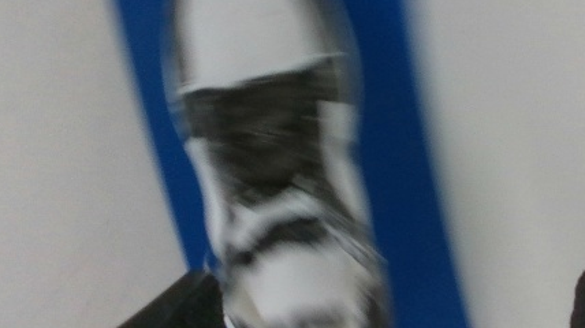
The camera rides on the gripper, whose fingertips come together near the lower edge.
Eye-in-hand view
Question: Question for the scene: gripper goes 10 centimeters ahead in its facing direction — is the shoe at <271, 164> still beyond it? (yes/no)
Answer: no

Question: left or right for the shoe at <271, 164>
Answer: left

